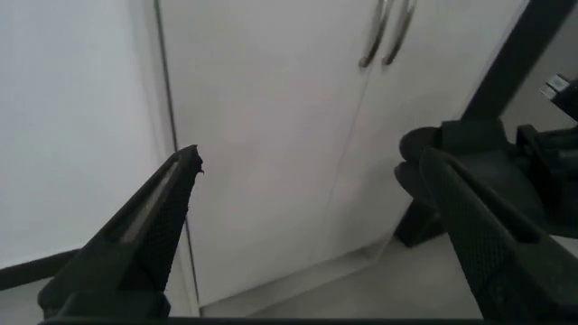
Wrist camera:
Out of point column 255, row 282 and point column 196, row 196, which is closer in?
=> Point column 196, row 196.
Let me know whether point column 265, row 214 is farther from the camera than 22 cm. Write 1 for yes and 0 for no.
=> 1
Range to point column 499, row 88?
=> Roughly 40.1 cm.
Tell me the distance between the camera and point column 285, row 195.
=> Roughly 35.5 cm.
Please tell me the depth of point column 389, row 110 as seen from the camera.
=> Roughly 35.1 cm.
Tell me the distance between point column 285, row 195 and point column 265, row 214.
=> Roughly 3.4 cm.
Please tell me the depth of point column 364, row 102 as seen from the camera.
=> Roughly 32.1 cm.
